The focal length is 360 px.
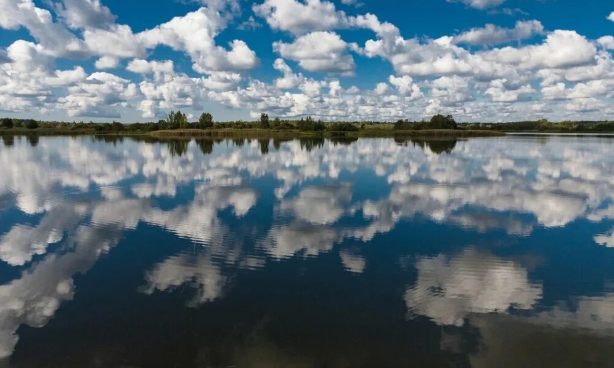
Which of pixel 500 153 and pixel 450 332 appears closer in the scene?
pixel 450 332

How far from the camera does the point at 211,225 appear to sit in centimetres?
1602

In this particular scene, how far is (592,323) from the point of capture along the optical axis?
8.88 metres

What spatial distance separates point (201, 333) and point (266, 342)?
1463 millimetres

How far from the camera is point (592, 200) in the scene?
73.2 ft

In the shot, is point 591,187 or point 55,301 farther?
point 591,187

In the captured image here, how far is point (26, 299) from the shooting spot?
934cm

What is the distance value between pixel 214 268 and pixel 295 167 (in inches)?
1033

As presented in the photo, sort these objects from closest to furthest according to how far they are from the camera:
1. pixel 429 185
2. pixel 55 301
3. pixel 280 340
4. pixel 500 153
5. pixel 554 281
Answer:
pixel 280 340
pixel 55 301
pixel 554 281
pixel 429 185
pixel 500 153

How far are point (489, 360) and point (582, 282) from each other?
578 cm

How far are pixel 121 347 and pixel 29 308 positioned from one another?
3.49 metres

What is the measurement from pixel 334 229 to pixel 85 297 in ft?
30.7

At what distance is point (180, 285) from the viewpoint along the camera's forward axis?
1029 cm

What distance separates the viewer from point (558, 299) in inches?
395

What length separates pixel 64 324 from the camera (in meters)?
8.20

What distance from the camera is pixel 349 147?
70.8m

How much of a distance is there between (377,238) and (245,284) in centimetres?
629

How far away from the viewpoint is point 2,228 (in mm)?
15301

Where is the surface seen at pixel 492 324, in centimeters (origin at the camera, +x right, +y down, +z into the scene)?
(427, 325, 867)

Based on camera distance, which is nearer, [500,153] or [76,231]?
[76,231]

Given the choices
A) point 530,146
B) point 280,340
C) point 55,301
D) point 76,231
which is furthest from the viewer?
point 530,146

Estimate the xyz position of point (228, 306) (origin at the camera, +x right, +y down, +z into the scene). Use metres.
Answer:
(-1.98, 3.06, 9.14)

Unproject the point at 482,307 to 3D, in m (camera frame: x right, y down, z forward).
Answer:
(4.43, 3.12, 9.47)
